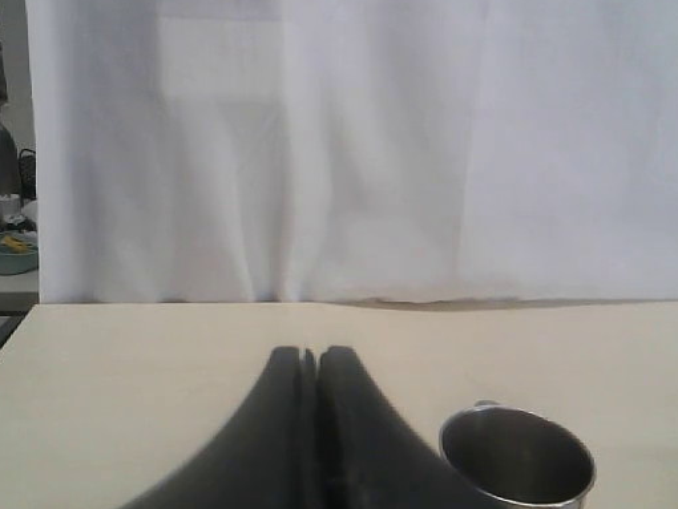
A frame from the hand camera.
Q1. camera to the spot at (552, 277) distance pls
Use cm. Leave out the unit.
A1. 72.0

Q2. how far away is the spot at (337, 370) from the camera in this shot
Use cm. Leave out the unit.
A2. 10.4

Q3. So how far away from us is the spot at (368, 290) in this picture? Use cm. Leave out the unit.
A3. 70.7

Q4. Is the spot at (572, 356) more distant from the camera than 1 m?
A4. no

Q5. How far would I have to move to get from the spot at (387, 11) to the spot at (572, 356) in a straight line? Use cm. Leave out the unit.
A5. 36.6

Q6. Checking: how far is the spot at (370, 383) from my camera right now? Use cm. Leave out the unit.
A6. 10.3

